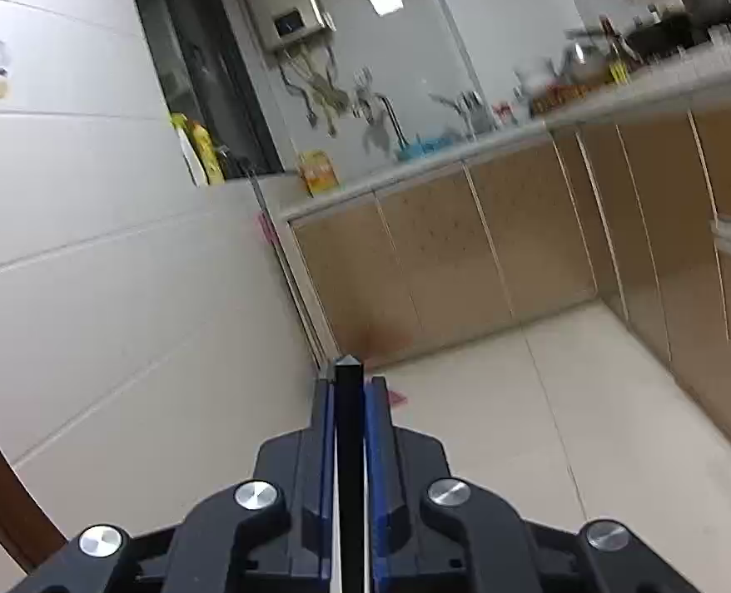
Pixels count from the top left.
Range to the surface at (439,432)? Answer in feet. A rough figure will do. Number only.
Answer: 5
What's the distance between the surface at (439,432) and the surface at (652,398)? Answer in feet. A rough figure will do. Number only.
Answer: 2
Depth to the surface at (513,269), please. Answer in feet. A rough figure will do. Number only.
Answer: 7
